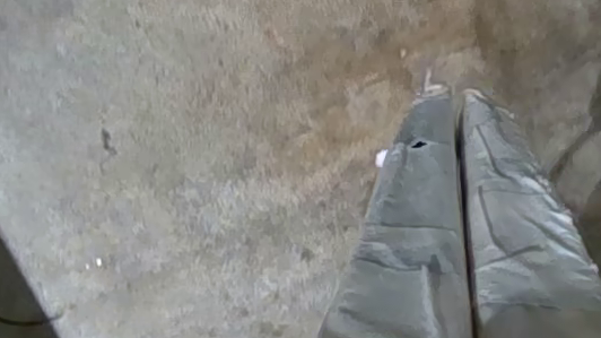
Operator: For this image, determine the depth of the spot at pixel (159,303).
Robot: Approx. 56.0 cm
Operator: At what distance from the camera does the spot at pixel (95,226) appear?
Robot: Approx. 55.7 cm
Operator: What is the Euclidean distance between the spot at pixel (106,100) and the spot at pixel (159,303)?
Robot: Approx. 15.4 cm
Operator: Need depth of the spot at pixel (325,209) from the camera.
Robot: Approx. 53.6 cm
